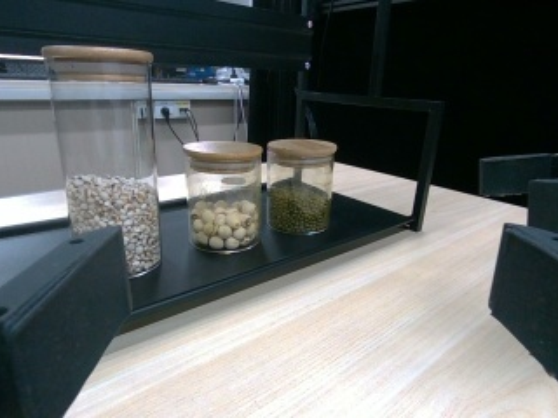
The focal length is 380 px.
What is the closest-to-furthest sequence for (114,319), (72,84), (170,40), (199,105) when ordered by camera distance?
1. (114,319)
2. (72,84)
3. (170,40)
4. (199,105)

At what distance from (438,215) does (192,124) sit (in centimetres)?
177.1

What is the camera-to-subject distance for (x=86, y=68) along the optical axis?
0.770 ft

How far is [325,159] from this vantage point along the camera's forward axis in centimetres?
37.6

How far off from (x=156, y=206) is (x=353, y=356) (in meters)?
0.179

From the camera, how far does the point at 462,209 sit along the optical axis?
52.6cm

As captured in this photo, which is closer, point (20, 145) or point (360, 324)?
point (360, 324)

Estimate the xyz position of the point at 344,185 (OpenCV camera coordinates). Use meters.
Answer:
(0.106, -0.038, 0.616)

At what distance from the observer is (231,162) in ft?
1.055

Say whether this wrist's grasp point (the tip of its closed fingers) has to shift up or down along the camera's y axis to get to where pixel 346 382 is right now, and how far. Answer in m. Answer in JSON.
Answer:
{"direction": "down", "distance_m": 0.089}

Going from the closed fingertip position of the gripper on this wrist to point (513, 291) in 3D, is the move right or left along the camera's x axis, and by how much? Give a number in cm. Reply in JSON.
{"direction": "right", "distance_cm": 4.9}

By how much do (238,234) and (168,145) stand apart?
5.760ft

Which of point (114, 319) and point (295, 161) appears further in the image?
point (295, 161)

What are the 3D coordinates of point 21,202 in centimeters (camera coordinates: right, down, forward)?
(-33.3, -0.8, 48.4)

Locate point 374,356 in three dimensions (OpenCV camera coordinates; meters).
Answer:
(0.058, 0.089, 0.229)

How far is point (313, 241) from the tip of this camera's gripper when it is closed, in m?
0.264

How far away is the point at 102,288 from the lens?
78 millimetres

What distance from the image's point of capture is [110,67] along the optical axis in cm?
24.0

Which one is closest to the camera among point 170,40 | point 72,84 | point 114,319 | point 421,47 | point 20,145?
point 114,319

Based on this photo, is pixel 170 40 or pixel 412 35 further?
pixel 412 35

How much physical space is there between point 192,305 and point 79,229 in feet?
0.322

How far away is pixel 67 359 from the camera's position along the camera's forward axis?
64 millimetres

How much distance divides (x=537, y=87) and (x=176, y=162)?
167.2cm

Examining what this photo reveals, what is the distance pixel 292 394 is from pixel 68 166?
8.06 inches

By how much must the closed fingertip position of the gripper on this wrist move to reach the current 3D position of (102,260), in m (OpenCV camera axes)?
(-0.047, 0.004, -0.034)

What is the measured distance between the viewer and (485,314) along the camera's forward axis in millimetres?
276

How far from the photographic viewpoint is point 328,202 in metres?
0.394
